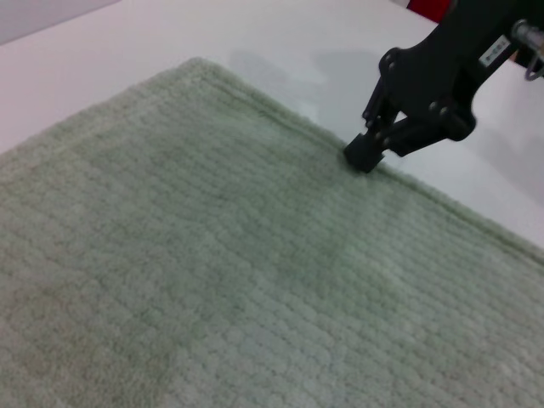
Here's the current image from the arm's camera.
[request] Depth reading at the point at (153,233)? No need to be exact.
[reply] Roughly 0.27 m from the viewpoint.
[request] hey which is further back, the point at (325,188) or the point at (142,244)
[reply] Farther: the point at (325,188)
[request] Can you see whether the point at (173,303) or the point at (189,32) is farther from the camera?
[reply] The point at (189,32) sits farther back.
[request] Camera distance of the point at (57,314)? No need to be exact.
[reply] 0.23 m or so.
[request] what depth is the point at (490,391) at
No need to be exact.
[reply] It's 0.27 m away.
